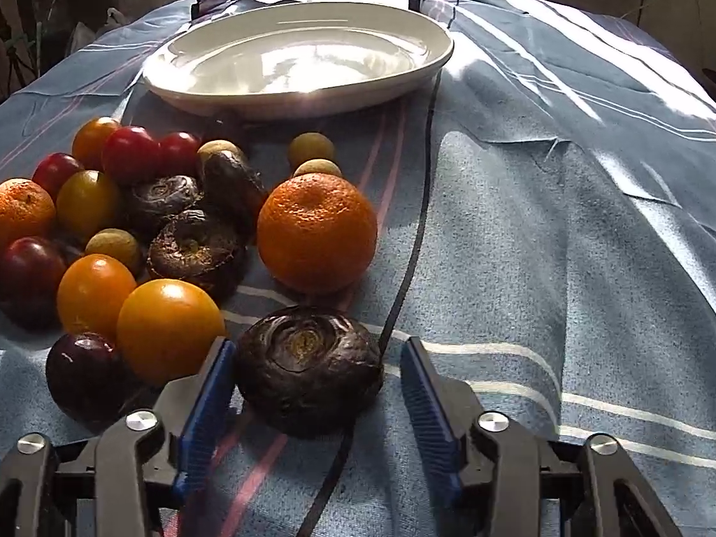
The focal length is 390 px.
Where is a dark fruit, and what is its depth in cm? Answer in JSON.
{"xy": [308, 368], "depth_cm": 10.8}
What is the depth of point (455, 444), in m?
0.069
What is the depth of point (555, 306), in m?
0.134
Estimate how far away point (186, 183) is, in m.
0.185
